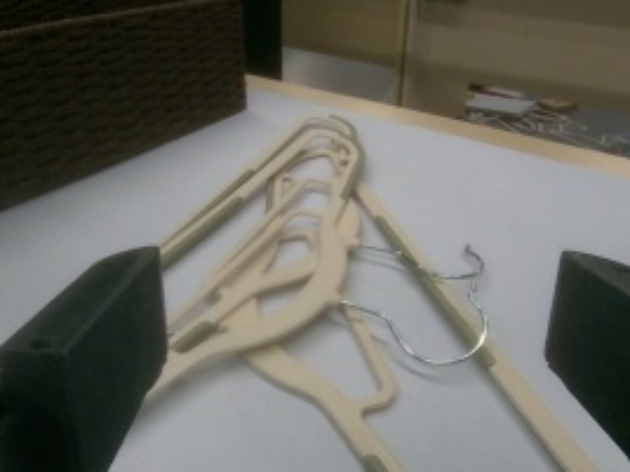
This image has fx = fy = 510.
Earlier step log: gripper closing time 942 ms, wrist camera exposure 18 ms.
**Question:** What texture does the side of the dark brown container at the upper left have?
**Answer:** It has a woven texture with rows of braided-looking strands.

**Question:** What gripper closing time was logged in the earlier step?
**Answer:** 942 ms

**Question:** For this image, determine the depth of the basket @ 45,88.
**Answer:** 15.3in.

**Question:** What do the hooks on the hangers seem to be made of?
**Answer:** The hooks seem to be made of shiny metal.

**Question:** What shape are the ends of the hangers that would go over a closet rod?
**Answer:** They are curved into open hooks.

